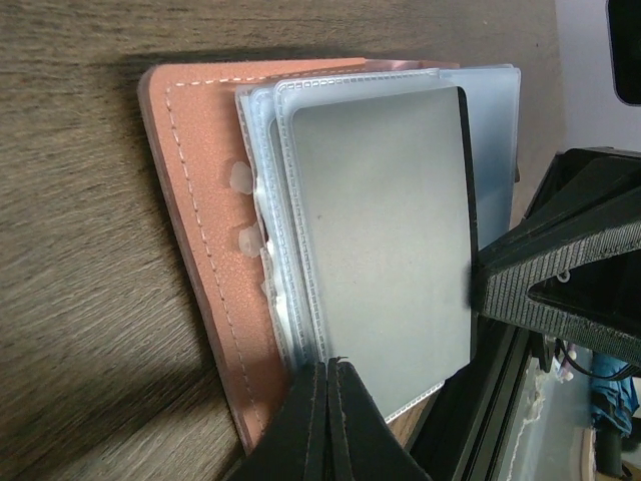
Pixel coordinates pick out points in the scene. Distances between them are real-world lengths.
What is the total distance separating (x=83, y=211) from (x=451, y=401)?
0.195 metres

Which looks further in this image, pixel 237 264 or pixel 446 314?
pixel 446 314

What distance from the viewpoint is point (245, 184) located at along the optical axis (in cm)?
7.6

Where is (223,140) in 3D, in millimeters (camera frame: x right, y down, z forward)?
(-19, -19, 73)

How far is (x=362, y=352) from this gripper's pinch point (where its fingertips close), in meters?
0.012

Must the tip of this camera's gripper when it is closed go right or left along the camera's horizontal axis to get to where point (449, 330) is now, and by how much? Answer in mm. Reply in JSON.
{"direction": "right", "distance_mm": 38}

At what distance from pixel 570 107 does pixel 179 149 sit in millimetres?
648

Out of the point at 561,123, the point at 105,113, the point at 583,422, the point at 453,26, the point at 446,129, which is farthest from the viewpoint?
the point at 583,422

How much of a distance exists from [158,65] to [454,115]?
2.92 inches

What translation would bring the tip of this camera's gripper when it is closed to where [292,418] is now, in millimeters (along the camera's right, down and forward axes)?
(-6, -6, -30)

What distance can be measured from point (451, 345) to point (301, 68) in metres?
0.091

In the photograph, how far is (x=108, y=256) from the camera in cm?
6.5

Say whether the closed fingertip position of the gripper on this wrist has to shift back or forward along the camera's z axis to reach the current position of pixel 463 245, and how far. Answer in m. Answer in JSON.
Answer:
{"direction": "forward", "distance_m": 0.022}

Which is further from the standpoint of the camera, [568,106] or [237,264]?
[568,106]

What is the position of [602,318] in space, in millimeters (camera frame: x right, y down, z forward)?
(90, 24, 125)

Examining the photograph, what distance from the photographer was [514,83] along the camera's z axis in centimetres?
14.6

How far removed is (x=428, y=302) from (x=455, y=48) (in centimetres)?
15.0

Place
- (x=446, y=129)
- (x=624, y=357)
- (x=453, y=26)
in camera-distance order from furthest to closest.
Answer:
1. (x=453, y=26)
2. (x=624, y=357)
3. (x=446, y=129)

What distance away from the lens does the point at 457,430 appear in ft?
0.632

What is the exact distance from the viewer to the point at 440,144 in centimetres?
10.3

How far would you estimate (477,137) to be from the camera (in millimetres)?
133

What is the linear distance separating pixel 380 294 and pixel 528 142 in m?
0.303

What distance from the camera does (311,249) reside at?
0.278ft

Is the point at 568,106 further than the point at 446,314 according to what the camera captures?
Yes

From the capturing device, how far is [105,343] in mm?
64

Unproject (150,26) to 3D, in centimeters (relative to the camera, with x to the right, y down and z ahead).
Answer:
(-3.2, -4.0, 7.2)

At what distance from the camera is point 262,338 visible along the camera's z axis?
0.083 meters
